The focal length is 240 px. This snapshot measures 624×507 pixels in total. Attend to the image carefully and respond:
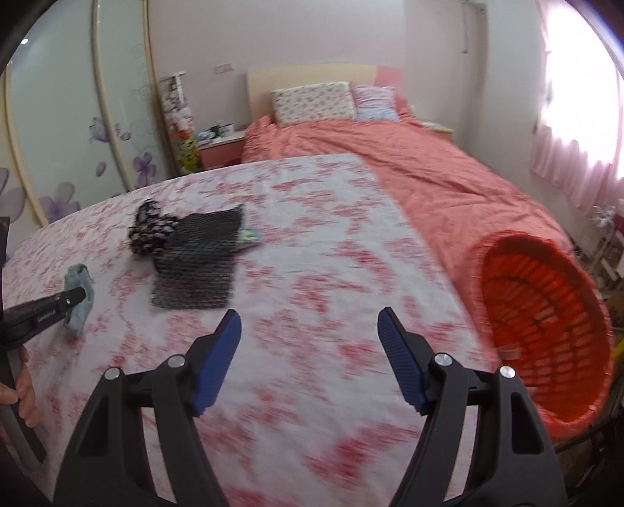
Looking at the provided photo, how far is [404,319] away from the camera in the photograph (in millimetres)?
169

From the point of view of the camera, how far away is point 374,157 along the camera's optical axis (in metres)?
1.16

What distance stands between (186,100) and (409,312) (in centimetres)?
237.5

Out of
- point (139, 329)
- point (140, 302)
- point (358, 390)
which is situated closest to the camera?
point (358, 390)

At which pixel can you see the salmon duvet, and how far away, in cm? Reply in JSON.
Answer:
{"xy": [410, 172], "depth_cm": 101.6}

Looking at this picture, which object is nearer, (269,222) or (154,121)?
(269,222)

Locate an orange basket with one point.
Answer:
(546,320)

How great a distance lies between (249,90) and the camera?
1718mm

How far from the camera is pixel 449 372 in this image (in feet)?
0.21

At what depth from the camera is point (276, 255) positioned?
0.758 ft

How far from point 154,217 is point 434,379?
283 mm

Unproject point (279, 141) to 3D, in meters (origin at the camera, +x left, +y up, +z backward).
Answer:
(0.200, 0.738, -1.428)

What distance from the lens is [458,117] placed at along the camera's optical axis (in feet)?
7.11

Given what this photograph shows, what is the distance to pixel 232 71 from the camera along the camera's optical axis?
1629 millimetres

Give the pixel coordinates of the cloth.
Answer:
(78,318)

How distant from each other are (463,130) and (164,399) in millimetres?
3403

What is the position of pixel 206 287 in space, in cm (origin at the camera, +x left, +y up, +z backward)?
(9.5, -3.0, -20.3)

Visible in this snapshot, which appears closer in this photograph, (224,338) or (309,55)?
(224,338)

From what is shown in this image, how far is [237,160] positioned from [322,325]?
77.56 inches

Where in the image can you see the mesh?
(199, 265)

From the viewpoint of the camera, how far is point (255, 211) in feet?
0.96
